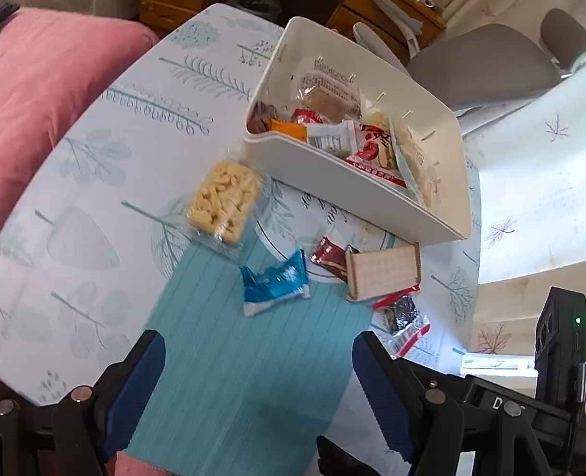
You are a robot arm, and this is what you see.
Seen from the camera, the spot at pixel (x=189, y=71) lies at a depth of 34.3cm.
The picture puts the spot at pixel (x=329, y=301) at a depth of 32.8cm.
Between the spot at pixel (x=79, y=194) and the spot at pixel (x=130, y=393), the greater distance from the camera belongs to the spot at pixel (x=79, y=194).
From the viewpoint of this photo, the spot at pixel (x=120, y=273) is 24.7cm away.
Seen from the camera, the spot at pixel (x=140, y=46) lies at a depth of 48.8cm.
